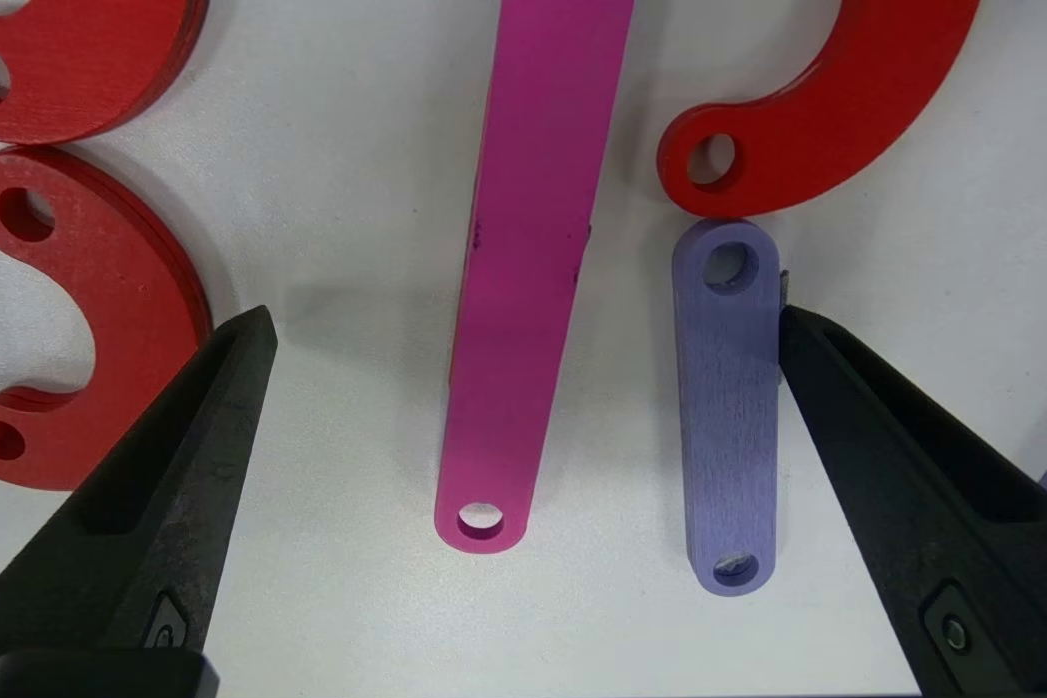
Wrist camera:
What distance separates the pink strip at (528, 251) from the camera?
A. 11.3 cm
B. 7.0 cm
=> A. 11.3 cm
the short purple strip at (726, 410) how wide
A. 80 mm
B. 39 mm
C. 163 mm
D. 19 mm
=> D. 19 mm
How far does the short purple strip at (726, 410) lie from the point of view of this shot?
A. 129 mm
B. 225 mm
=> A. 129 mm
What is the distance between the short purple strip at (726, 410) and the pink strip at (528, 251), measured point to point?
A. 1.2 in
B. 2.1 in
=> B. 2.1 in
